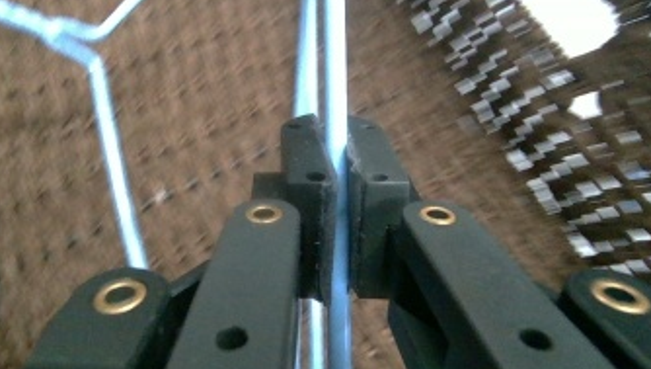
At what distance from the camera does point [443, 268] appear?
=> The depth is 6.6 cm.
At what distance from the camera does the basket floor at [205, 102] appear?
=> The depth is 20.7 cm.
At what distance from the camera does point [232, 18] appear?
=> The depth is 23.0 cm.
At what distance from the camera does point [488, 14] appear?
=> The depth is 21.6 cm.
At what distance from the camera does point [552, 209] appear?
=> The depth is 22.8 cm.
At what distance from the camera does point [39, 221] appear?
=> The depth is 16.7 cm.
